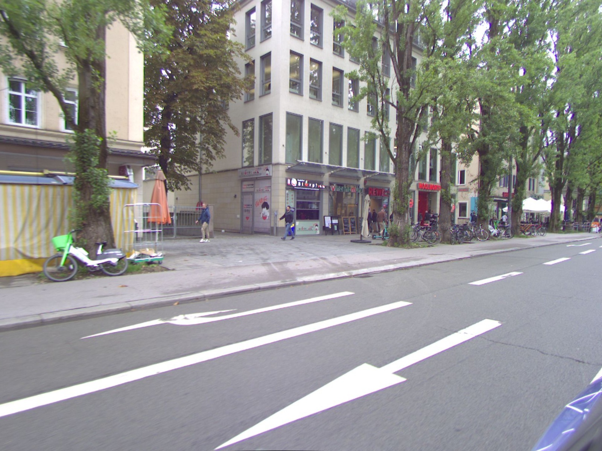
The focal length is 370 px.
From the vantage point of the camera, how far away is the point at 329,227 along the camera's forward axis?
24554 mm

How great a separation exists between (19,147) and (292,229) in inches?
485

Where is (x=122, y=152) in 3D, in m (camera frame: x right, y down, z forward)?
(-7.04, -2.80, 14.34)

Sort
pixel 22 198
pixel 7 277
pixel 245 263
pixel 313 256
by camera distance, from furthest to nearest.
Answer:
1. pixel 313 256
2. pixel 245 263
3. pixel 22 198
4. pixel 7 277

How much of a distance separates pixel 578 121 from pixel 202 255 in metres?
39.1

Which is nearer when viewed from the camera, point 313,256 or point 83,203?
point 83,203

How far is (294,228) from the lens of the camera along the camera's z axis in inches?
897

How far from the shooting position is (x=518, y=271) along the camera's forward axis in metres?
11.0

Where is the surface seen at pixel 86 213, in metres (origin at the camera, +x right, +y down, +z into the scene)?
(-5.14, -0.28, 8.65)

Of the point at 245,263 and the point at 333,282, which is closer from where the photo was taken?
the point at 333,282

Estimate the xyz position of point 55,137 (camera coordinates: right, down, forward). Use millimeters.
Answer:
(-9574, -3292, 13956)

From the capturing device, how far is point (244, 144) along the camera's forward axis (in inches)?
979

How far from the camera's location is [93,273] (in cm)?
848

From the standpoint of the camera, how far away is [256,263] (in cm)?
1077

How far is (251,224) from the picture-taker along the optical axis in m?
24.1

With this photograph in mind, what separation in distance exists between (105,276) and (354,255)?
8212 millimetres

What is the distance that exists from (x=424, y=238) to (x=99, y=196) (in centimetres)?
1671

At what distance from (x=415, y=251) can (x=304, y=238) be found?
6.84 meters

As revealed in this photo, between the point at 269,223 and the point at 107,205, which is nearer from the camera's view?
the point at 107,205

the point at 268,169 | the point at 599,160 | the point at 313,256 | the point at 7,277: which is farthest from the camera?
the point at 599,160

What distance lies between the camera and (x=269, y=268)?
10178 millimetres

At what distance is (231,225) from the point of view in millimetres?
25739

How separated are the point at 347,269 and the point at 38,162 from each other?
12.1 meters
